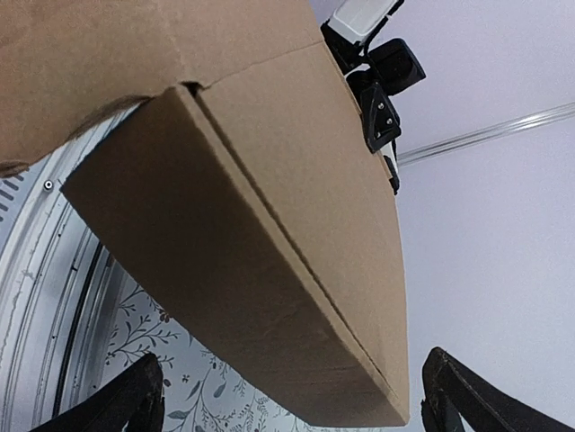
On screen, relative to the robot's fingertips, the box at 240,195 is higher.
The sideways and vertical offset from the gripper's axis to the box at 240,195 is 12 mm to the left and 62 mm up.
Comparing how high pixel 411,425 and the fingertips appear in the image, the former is lower.
